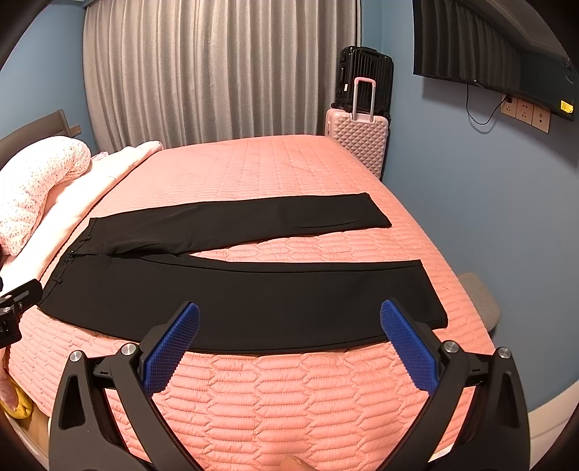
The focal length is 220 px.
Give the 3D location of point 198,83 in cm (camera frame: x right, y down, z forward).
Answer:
(-72.8, -125.7, 135.3)

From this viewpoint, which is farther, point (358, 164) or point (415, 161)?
point (415, 161)

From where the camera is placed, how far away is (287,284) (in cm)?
44.8

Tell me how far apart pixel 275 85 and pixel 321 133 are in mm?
603

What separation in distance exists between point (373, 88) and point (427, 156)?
2.176 feet

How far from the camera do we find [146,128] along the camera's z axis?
59.60 inches

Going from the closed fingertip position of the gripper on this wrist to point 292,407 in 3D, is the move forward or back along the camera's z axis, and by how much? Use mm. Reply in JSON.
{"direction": "forward", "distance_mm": 138}

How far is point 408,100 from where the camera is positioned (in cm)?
118.3

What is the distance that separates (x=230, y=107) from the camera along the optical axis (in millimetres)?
1556

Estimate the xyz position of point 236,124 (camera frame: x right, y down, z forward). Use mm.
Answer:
(-439, -974, 1684)

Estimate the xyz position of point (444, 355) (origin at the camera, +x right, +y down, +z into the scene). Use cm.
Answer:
(6.4, 4.8, 6.1)

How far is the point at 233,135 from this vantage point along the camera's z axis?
1.730 metres

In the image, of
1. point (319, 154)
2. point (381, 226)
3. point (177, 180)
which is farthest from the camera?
point (319, 154)

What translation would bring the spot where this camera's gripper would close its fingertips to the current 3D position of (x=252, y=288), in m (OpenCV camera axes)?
(-0.072, 0.068, 0.305)

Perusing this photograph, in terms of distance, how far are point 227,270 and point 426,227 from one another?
4.461 ft

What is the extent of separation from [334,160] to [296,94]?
1034mm

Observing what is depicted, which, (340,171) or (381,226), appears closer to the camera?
(381,226)

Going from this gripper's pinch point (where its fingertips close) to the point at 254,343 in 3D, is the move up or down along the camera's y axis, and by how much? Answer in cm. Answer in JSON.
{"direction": "down", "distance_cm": 14.9}

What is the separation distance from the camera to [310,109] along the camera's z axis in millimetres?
1653

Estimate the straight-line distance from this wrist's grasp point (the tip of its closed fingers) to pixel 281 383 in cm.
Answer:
26.7

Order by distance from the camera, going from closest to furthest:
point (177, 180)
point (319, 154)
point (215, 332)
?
point (215, 332), point (177, 180), point (319, 154)

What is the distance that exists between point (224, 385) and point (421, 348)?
13.27 inches

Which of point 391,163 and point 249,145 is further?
point 391,163

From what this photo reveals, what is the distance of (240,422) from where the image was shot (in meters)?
0.241

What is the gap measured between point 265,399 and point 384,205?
2.283ft

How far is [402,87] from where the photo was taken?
3.878ft

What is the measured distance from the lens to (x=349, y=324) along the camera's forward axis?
38.1cm
